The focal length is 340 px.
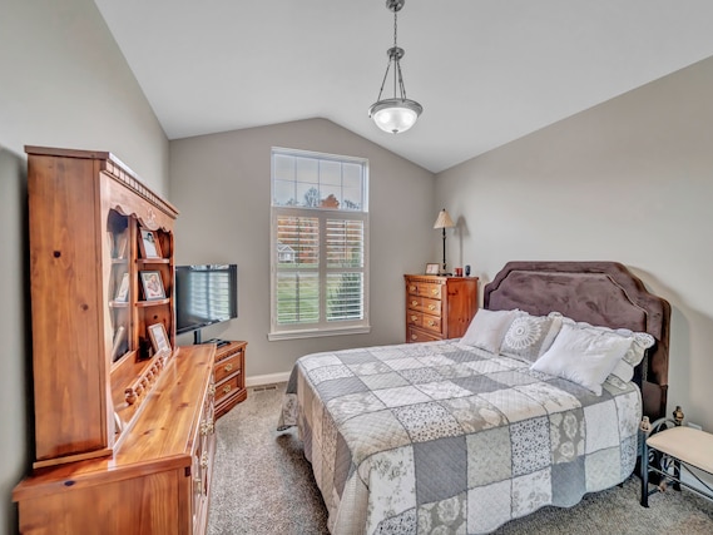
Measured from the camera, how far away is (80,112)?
1.53 meters

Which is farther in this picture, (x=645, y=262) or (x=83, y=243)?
(x=645, y=262)

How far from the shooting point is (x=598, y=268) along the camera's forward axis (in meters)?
2.56

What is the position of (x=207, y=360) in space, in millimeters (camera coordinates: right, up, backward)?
(-982, -614, -2263)

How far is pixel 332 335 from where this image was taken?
413cm

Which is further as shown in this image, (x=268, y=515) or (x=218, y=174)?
(x=218, y=174)

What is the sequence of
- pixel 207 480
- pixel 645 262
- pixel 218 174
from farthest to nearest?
pixel 218 174 > pixel 645 262 > pixel 207 480

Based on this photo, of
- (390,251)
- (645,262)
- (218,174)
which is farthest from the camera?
(390,251)

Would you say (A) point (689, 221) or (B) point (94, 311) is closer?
(B) point (94, 311)

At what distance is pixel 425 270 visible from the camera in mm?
4565

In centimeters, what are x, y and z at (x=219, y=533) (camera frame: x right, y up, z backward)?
(-71, -139, -178)

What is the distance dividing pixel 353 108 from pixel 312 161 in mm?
868

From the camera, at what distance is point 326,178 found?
4.17 m

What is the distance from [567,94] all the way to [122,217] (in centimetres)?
309

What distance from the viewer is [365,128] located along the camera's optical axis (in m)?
3.94

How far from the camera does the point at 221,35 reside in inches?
83.0

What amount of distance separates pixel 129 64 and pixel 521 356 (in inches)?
134

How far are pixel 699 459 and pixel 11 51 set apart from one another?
3.31 metres

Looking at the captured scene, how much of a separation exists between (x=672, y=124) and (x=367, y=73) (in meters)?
2.20

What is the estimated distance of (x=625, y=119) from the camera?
7.92ft

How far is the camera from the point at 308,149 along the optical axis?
3971 millimetres

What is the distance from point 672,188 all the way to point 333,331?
3.36 m

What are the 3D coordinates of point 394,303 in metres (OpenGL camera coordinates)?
(0.51, -0.48, -4.44)
